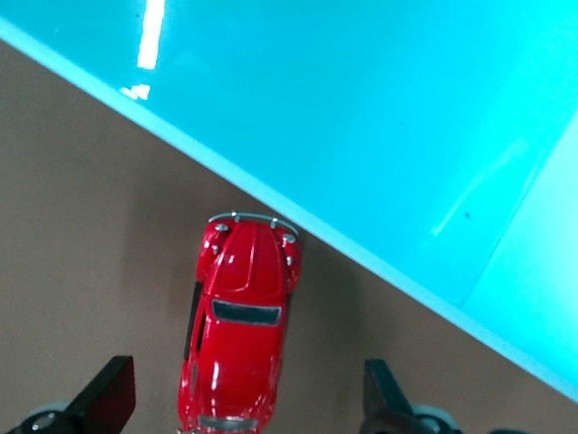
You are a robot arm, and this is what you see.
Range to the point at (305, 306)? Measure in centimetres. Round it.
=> approximately 19 centimetres
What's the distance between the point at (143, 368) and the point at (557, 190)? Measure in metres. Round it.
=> approximately 0.23 metres
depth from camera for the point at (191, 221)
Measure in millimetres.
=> approximately 173 millimetres
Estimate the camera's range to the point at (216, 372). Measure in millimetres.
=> approximately 153 millimetres
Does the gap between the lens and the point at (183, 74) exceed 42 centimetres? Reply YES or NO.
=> NO
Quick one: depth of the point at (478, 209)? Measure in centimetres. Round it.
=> approximately 21 centimetres
